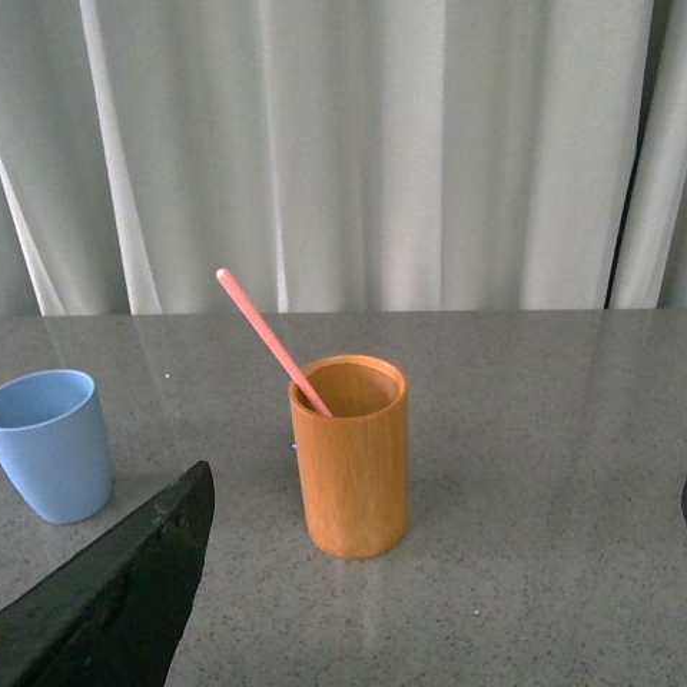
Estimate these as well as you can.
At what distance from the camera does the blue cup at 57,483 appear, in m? roughly 0.412 m
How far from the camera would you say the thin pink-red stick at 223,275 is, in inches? roughly 12.3 in
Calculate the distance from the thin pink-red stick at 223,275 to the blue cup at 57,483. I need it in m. roughly 0.227 m
